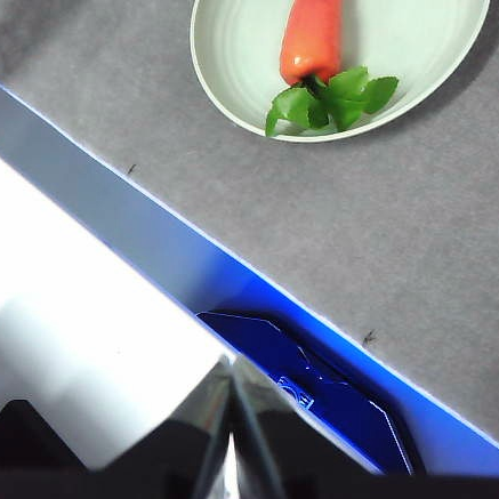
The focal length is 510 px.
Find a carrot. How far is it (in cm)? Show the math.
Location: (311, 42)
Endpoints: (282, 42), (339, 43)
Span in pixels = sqrt((339 - 282)^2 + (43 - 42)^2) = 57 px
Real span: about 3.6 cm
Distance from the camera = focal length * real span / span in pixels = 510 * 3.6 / 57 = 32.2 cm
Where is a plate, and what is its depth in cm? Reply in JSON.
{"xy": [415, 40], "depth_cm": 33.7}
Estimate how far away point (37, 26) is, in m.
0.47
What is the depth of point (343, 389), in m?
0.93
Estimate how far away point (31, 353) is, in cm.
39.9
